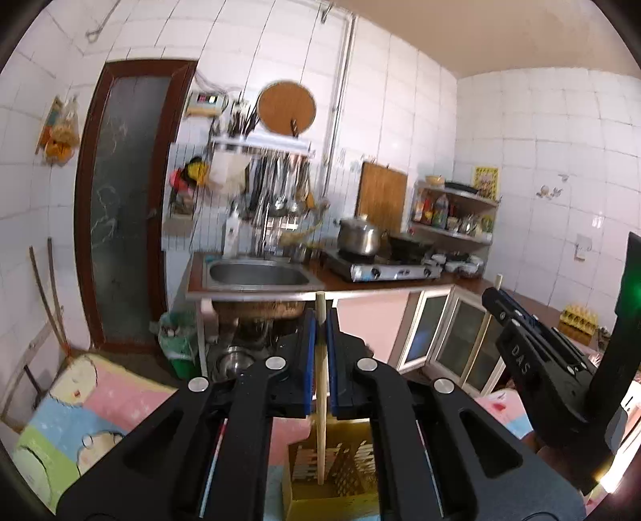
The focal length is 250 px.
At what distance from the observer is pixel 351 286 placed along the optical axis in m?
1.136

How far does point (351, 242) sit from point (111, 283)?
146.9 cm

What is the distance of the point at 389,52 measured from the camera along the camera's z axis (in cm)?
146.1

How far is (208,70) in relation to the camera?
102.4 cm

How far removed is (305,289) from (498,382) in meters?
1.384

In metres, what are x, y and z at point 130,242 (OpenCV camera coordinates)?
(-1.099, -0.075, 1.119)

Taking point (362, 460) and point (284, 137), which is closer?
point (362, 460)

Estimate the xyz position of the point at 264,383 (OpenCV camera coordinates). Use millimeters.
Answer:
(-17, 39, 66)

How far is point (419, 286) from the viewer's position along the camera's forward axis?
131.6 cm

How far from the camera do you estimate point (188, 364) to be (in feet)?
3.262

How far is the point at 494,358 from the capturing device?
113.2 centimetres

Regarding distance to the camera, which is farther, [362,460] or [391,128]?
[391,128]

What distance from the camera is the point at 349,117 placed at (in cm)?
148.0

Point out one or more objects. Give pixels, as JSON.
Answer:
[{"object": "upright chopstick", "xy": [319, 385]}, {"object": "yellow basket", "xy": [333, 481]}]

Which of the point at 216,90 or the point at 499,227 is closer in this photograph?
the point at 216,90

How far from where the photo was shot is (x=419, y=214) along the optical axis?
6.124 ft

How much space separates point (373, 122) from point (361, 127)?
0.397 feet

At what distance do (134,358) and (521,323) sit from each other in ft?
5.979
